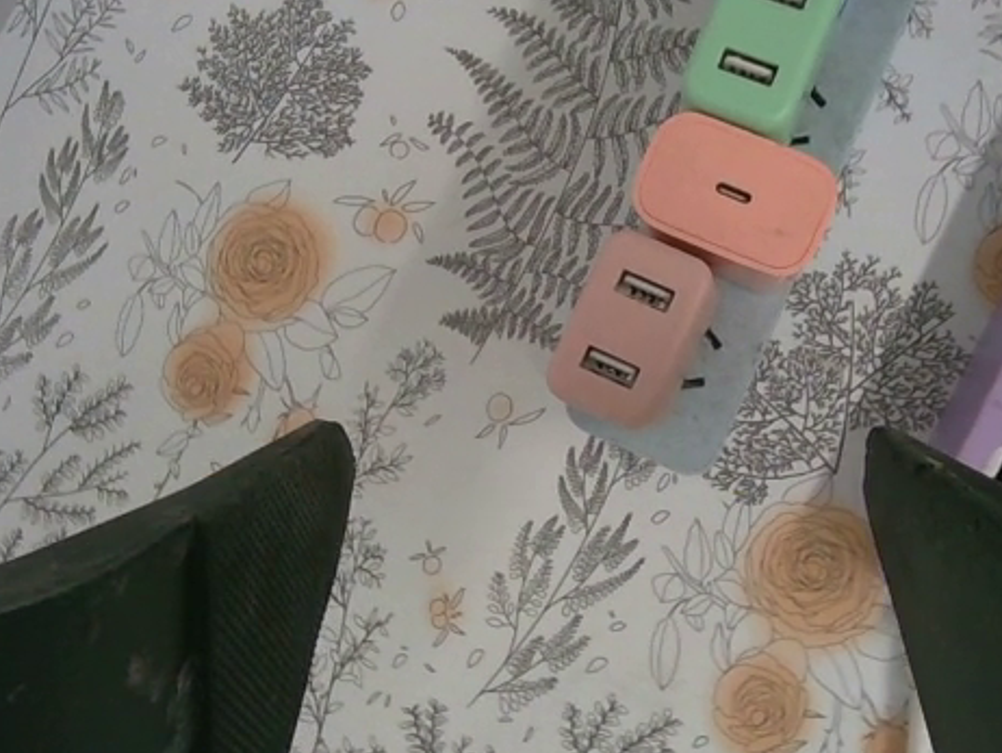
Q1. A horizontal line sweeps down the photo from the top edge. Which of the salmon plug located at (x=736, y=194) or the grey socket strip does it touch first? Answer in JSON.
A1. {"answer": "the salmon plug"}

Q2. Is the strip of image to the left of the grey socket strip wider than the strip to its right? Answer in JSON.
A2. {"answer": "yes"}

Q3. A card covers exactly one half of the image, right or left. Which half must it be if the salmon plug located at (x=736, y=194) is showing? Answer in JSON.
A3. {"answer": "left"}

